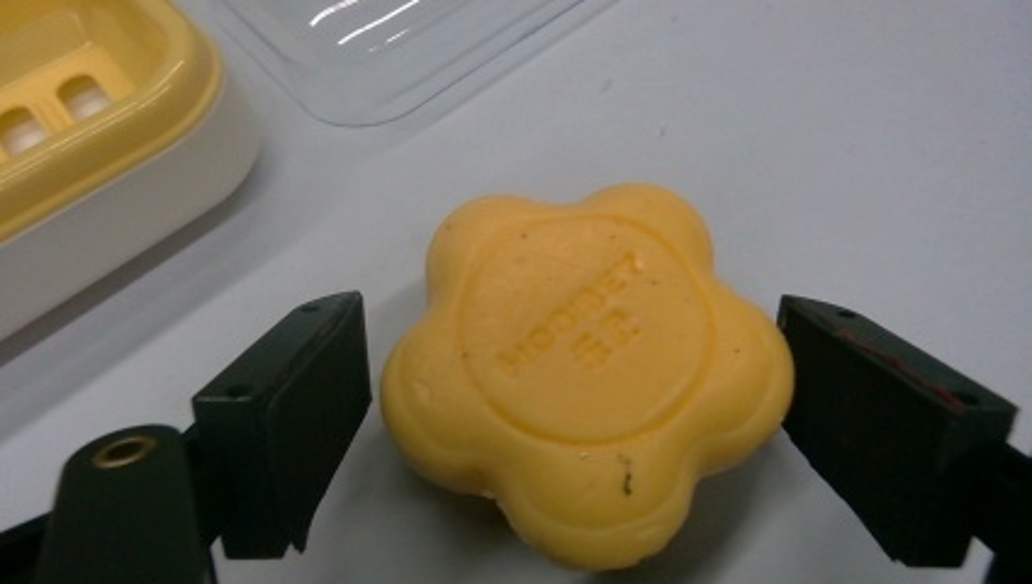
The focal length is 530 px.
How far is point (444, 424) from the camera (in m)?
0.076
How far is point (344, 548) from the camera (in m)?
0.098
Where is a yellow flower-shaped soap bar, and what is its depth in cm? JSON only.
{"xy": [585, 366], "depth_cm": 7.7}
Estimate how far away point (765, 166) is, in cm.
13.5
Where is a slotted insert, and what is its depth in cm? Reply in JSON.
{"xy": [110, 110], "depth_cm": 10.0}
